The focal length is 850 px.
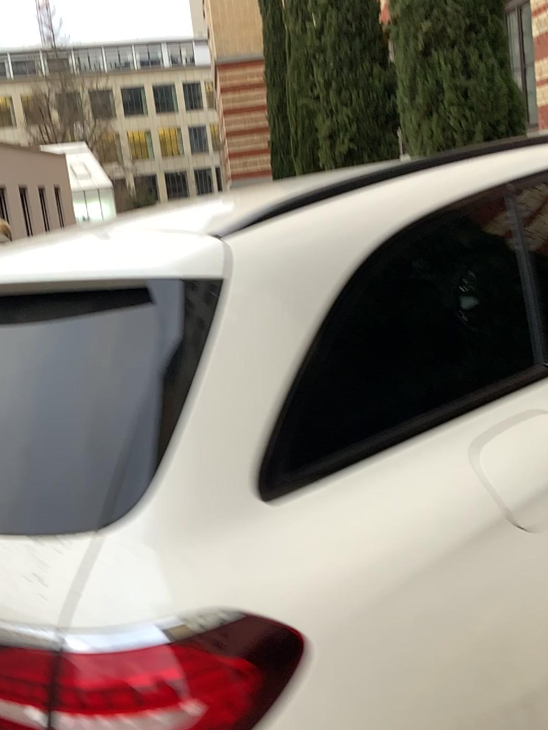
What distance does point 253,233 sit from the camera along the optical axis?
1.36m

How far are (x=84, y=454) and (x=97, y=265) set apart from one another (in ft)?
1.06

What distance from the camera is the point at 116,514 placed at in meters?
1.08

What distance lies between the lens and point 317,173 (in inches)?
69.8

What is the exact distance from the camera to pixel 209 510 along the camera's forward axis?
3.62 feet

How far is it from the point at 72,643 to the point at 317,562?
1.04 feet

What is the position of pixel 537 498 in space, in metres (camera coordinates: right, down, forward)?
(0.41, 0.21, 1.36)

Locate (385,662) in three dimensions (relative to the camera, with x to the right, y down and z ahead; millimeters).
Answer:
(141, 378, 1110)

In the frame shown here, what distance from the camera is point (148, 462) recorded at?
1112 mm

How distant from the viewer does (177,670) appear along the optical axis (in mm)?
998

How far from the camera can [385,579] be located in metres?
1.14

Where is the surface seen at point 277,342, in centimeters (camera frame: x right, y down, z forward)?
(0, -3, 127)

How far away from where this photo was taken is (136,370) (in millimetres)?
1198

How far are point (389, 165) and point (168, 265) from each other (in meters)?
0.61

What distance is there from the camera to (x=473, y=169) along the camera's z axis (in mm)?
1712

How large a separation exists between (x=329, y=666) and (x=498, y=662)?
301 millimetres
